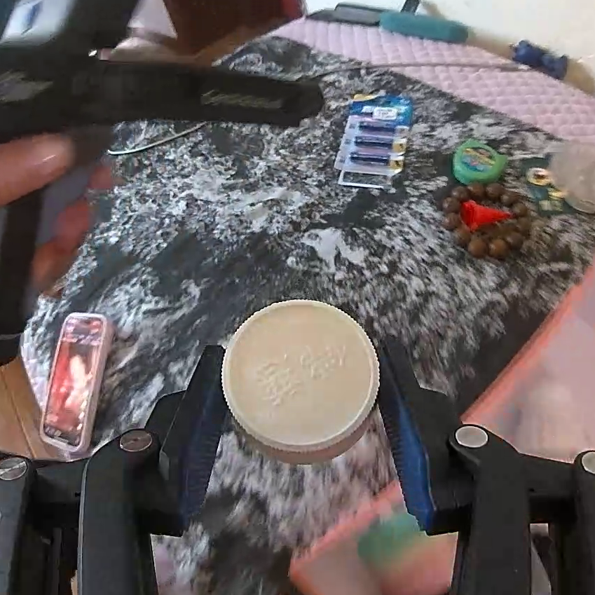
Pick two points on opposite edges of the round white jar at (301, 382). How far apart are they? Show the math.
True span ≈ 3.8 cm
Edge pixels: (222, 382), (379, 382)
Apparent span = 379 - 222 = 157 px
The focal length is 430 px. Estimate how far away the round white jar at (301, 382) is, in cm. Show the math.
Depth = focal length · true span / apparent span = 430 · 3.8 / 157 = 10.4 cm
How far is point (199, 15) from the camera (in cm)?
148.8
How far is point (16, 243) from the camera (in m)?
0.131
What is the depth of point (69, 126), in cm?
11.7
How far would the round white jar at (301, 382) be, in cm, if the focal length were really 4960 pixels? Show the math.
Depth = focal length · true span / apparent span = 4960 · 3.8 / 157 = 120.1 cm
